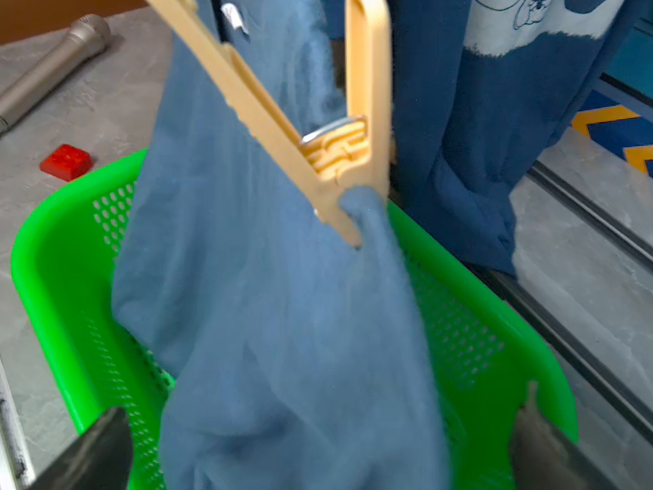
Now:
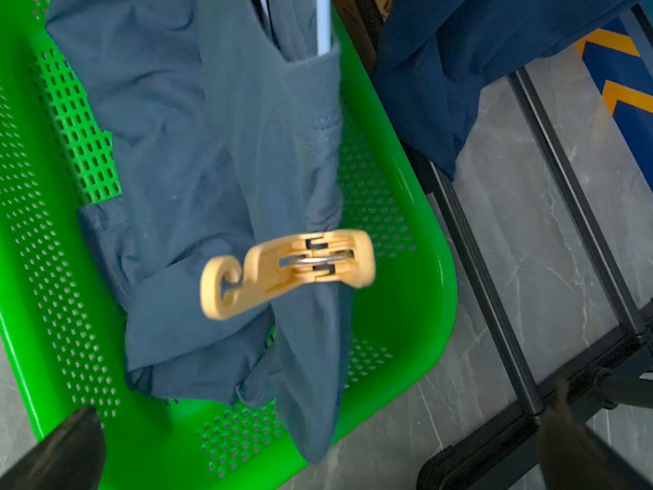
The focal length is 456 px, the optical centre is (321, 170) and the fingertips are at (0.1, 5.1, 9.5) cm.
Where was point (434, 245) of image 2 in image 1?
[528, 344]
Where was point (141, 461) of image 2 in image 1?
out of view
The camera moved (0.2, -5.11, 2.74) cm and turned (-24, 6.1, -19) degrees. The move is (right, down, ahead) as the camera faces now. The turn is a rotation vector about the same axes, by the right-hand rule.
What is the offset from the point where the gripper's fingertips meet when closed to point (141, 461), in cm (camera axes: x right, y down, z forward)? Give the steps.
Match in image 1: out of view, so can't triangulate
Estimated depth: about 26.7 cm
Right of the camera: about -10.6 cm
Down from the camera: about 15.9 cm
From the fingertips = (right, down, depth) - fingertips = (-10.6, 15.9, 26.7) - (0.1, 5.1, 9.5) = (-10.7, 10.8, 17.2) cm
Between the fingers? no
